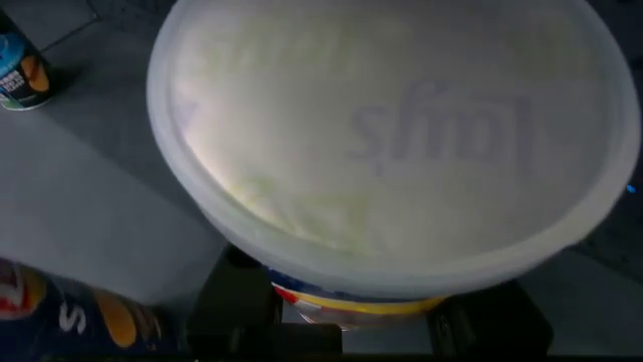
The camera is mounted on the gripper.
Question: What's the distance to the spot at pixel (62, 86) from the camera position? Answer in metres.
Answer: 0.403 m

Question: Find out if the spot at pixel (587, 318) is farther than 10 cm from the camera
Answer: yes

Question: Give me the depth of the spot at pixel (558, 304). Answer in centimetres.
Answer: 25.6 cm

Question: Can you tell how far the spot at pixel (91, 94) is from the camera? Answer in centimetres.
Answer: 39.5 cm

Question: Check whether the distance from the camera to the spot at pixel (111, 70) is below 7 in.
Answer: no

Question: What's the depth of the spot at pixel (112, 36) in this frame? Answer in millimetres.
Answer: 458 mm

